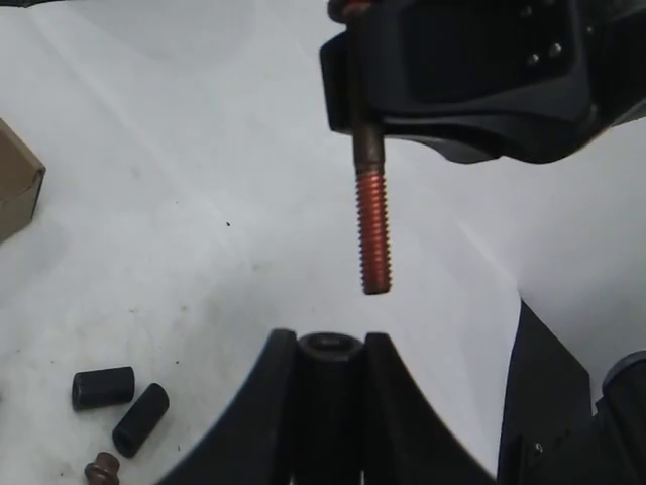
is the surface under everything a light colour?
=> yes, it's whitish
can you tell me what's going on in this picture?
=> a black gripper holds a copper-coloured threaded bolt over a pale surface, with another gripper holding a black cylinder below it and a few small parts lying to the left.
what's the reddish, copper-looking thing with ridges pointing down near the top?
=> a threaded bolt
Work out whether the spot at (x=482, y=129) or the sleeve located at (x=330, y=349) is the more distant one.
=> the spot at (x=482, y=129)
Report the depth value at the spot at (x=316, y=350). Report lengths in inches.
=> 4.1 inches
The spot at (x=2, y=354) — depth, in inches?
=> 9.7 inches
